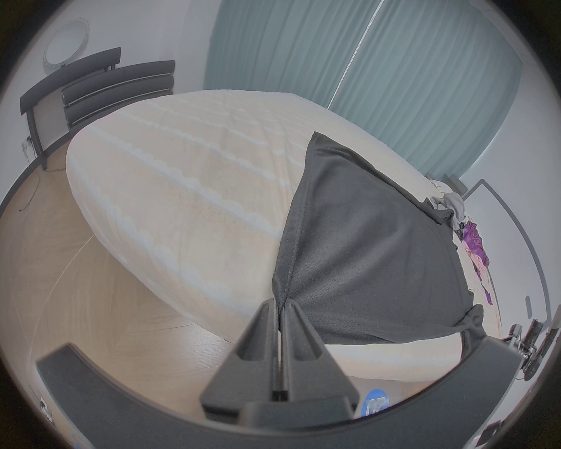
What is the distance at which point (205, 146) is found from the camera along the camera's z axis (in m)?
0.196

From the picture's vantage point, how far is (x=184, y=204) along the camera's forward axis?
0.441 feet

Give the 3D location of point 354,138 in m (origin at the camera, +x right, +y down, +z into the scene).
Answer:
(0.333, -0.387, 0.579)

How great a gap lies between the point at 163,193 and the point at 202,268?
0.301 feet

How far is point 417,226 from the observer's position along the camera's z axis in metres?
0.266

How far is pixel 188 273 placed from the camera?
11.1cm

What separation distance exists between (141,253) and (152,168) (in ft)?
0.339

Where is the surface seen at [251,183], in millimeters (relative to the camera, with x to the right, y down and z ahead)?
(-35, -51, 180)

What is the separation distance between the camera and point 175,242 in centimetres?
11.6

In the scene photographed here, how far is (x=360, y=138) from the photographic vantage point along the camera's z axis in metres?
0.646

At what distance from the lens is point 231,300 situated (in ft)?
0.363

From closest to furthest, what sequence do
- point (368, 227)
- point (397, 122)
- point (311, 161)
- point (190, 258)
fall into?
1. point (190, 258)
2. point (368, 227)
3. point (311, 161)
4. point (397, 122)

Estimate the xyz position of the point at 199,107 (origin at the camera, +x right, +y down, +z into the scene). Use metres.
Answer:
(-0.203, -0.295, 0.293)

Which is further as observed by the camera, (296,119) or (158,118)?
(296,119)

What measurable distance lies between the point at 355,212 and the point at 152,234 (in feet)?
0.801

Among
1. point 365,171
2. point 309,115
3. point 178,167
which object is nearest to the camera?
point 178,167

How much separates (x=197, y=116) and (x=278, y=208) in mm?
284

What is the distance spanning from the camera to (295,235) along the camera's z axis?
0.138 meters

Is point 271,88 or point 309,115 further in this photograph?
point 271,88

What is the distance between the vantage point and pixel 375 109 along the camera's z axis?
1073 mm

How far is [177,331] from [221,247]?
461mm

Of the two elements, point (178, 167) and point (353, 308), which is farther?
point (178, 167)

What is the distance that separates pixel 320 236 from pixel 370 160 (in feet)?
1.476
